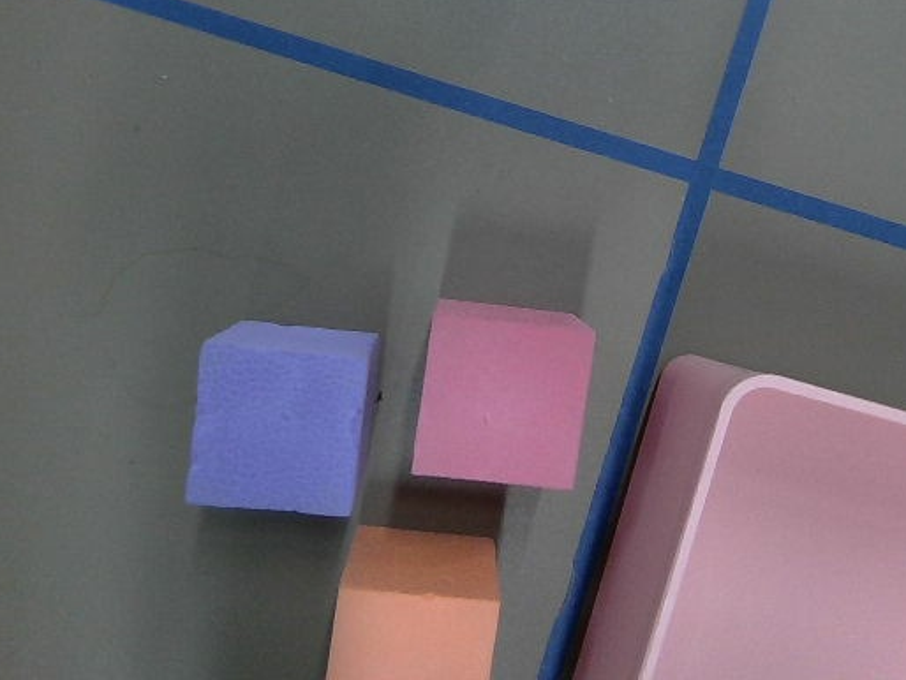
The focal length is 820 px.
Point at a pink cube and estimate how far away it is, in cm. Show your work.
Location: (504, 388)
Endpoints: (423, 384), (583, 405)
Apparent size = √((583 - 423)² + (405 - 384)²) = 161 px
True size ≈ 5.9 cm
Distance from the camera = focal length · true size / apparent size = 820 · 5.9 / 161 = 30.0 cm
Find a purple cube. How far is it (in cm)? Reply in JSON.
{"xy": [286, 393], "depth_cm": 28.9}
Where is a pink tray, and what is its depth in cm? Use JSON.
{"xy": [815, 534], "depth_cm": 36.1}
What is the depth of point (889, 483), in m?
0.363
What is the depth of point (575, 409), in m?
0.297
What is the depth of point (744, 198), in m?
0.358
